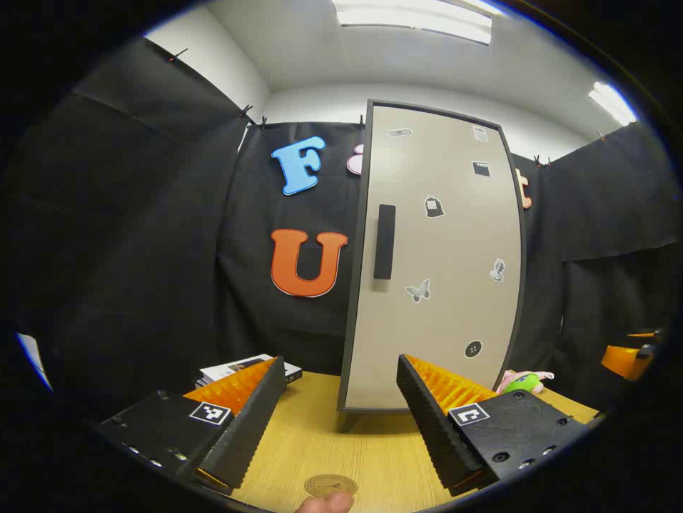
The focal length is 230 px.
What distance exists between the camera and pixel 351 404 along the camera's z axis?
37.3cm

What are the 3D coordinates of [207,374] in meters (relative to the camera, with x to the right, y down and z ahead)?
(-0.336, 0.328, 0.423)

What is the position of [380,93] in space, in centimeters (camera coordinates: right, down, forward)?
(32.4, -163.3, 150.1)

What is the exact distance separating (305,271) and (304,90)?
6.566 feet

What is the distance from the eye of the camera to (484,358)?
1.175ft

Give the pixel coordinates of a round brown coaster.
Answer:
(330,486)

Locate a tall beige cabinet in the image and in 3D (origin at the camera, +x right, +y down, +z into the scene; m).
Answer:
[436, 256], at (0.173, 0.001, 0.391)

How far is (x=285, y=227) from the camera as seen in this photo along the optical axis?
2.940 feet

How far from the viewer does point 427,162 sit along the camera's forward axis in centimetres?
41.6

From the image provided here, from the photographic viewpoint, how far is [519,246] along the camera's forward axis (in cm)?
37.8

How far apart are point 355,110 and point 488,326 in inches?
73.83

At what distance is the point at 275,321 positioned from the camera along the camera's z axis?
81.9cm

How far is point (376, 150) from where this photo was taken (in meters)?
0.425

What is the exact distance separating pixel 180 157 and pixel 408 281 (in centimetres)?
91.4

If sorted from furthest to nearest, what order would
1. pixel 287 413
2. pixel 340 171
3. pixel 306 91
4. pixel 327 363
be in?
pixel 306 91 > pixel 340 171 > pixel 327 363 > pixel 287 413

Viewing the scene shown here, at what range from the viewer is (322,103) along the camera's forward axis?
153.6 cm

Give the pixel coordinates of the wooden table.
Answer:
[357, 446]

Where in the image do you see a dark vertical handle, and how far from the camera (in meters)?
(383, 241), 0.387 meters

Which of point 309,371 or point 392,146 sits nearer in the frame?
point 392,146

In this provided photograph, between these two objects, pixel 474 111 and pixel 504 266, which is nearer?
pixel 504 266

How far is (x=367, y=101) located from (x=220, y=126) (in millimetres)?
745
